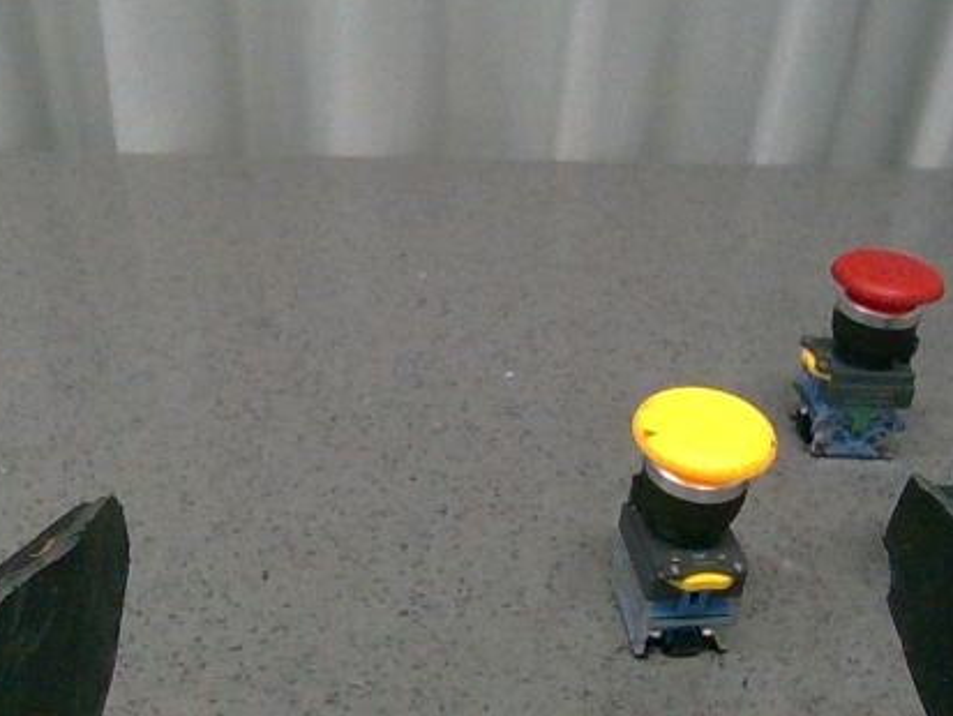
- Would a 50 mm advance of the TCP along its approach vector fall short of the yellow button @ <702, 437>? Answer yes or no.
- Yes.
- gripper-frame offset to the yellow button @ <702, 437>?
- The hand-frame displacement from the fingertips to the yellow button @ <702, 437> is 7.3 cm right, 8.5 cm down and 12.7 cm forward.
